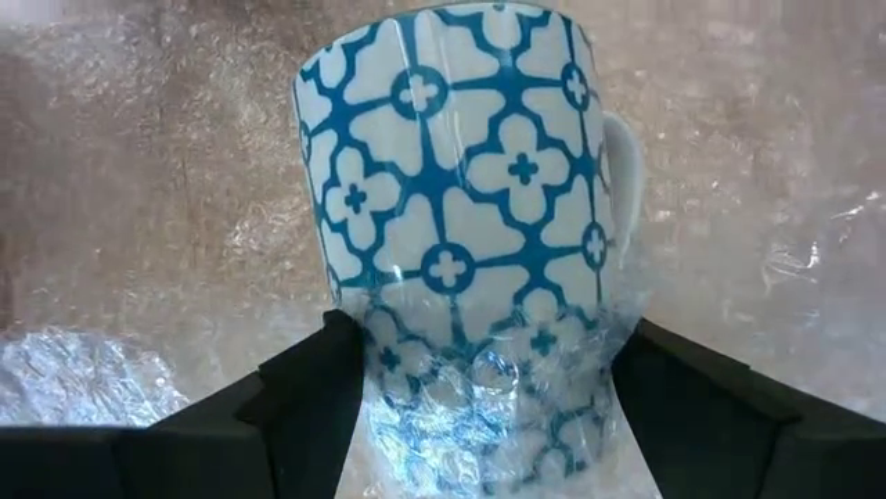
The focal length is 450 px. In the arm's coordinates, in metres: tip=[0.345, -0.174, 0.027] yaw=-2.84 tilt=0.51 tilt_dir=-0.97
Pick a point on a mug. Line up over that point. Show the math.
Mug: pixel (472, 160)
Spot straight below the gripper: (488, 332)
Offset right in the picture ≈ -0.001 m
Offset up in the picture ≈ 0.035 m
Picture right, in the arm's axes = (cos(yaw), sin(yaw)) = (cos(-2.84), sin(-2.84)) = (-0.955, -0.297)
Picture up, in the arm's axes = (-sin(yaw), cos(yaw)) = (0.297, -0.955)
Move = offset right × picture right + offset up × picture up = -0.001 × (-0.955, -0.297) + 0.035 × (0.297, -0.955) = (0.011, -0.033) m
Target = tip + move = (0.345, -0.174) + (0.011, -0.033) = (0.356, -0.207) m
Distance to move = √(0.011² + (-0.033)²) = 0.035 m
Already lined up (within 0.02 m)? 0.035 ≥ 0.02, so no
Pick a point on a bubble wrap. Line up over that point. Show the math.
Bubble wrap: pixel (161, 254)
Spot straight below the gripper: (488, 332)
Offset right in the picture ≈ -0.117 m
Offset up in the picture ≈ 0.026 m
Picture right, in the arm's axes = (cos(yaw), sin(yaw)) = (cos(-2.84), sin(-2.84)) = (-0.955, -0.297)
Picture up, in the arm's axes = (-sin(yaw), cos(yaw)) = (0.297, -0.955)
Move = offset right × picture right + offset up × picture up = -0.117 × (-0.955, -0.297) + 0.026 × (0.297, -0.955) = (0.119, 0.010) m
Target = tip + move = (0.345, -0.174) + (0.119, 0.010) = (0.464, -0.164) m
Distance to move = √(0.119² + 0.010²) = 0.119 m
Already lined up (within 0.02 m)? 0.119 ≥ 0.02, so no
